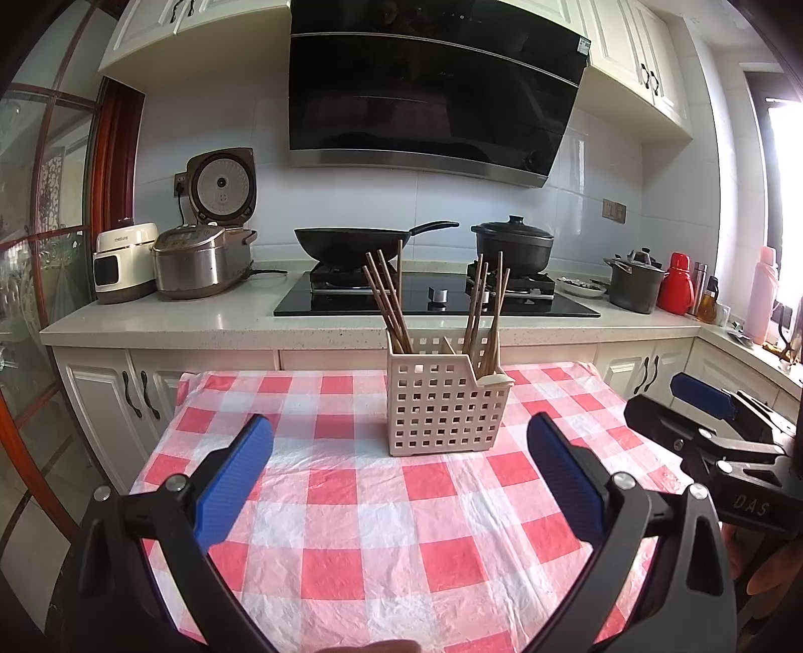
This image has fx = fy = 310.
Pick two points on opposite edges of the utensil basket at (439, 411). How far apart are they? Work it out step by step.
True size ≈ 15.9 cm
Edges: (449, 329), (450, 451)
Size in pixels = √((450 − 449)² + (451 − 329)²) = 122 px
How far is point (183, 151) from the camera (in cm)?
81.2
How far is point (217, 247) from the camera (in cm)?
67.1
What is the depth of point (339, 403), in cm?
48.1
